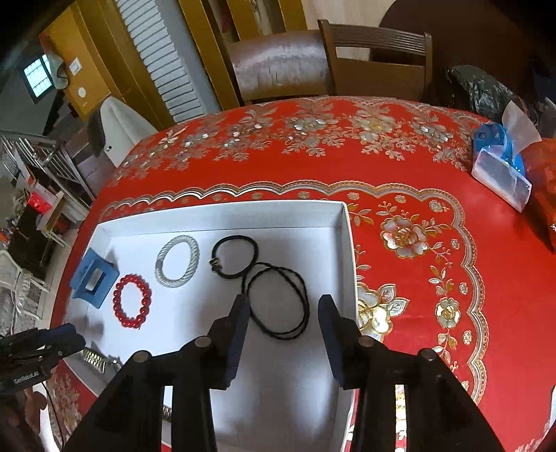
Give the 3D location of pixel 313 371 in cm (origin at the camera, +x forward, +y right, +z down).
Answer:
(13.7, 2.5, 9.1)

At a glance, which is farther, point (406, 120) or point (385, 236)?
point (406, 120)

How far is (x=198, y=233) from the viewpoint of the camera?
8.59 inches

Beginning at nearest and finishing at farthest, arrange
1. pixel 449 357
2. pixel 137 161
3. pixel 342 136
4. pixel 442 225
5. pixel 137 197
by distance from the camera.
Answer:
1. pixel 449 357
2. pixel 442 225
3. pixel 342 136
4. pixel 137 197
5. pixel 137 161

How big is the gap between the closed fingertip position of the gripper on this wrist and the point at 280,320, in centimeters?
3.8

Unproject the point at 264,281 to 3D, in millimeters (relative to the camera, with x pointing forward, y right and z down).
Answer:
(179, -14, 29)

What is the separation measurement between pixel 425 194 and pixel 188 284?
265 millimetres

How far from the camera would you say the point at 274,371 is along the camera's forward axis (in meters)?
0.142

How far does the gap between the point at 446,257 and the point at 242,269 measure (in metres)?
0.191

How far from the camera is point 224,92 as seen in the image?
0.728m

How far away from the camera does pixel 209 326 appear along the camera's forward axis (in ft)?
0.548

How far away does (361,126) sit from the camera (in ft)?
0.887

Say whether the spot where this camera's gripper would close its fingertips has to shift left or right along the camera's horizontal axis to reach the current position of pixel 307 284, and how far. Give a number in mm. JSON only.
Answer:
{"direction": "right", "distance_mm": 21}

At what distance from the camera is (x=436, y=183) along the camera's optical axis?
0.197 meters

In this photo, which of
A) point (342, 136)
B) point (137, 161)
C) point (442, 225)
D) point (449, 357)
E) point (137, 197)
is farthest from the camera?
point (137, 161)

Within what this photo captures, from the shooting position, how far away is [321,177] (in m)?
0.229

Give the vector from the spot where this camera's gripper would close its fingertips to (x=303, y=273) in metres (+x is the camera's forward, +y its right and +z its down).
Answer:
(0.048, 0.018, -0.015)

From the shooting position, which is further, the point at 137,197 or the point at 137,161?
the point at 137,161

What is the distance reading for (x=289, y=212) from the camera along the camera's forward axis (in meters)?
0.184

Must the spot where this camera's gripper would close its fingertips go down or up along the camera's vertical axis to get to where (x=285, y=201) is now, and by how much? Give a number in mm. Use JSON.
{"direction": "up", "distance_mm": 74}

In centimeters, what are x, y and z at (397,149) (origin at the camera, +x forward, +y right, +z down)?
(23.4, 15.6, -13.0)

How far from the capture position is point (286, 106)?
1.113 feet

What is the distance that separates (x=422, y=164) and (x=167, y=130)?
533 mm

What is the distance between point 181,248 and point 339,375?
0.198 meters

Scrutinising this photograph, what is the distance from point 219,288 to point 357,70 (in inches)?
28.85

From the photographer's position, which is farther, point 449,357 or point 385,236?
point 385,236

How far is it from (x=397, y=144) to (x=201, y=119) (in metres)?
0.402
